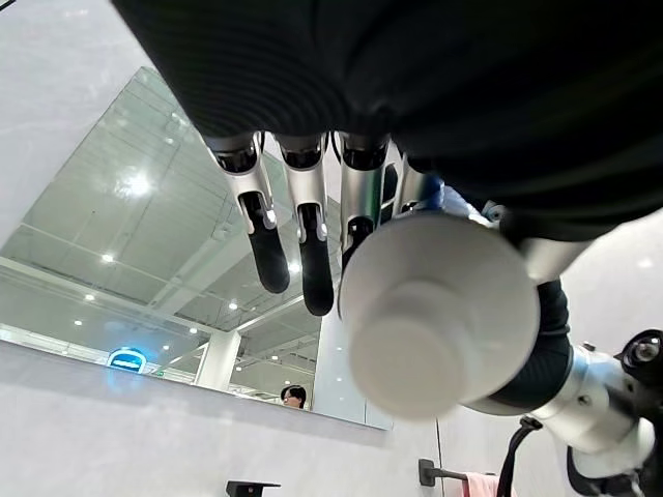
Question: Need depth of the surface at (184,429) from the camera. No need to be exact.
Answer: Somewhere near 49 cm.

Question: How far away from the viewer does the surface at (455,339) sit? No need to be exact.
Answer: The surface at (455,339) sits about 9 cm away.

Question: I'm trying to figure out if the surface at (549,224) or the surface at (456,457) is closer to the camera. Which?
Answer: The surface at (549,224) is closest.

Question: For the surface at (150,299) and the surface at (222,48), how much farther from the camera is the first? No need to be exact.
Answer: Looks like 46 cm.

Question: If I'm looking through this camera, how far away is the surface at (254,250)? No need to be exact.
Answer: I'd say 15 cm.

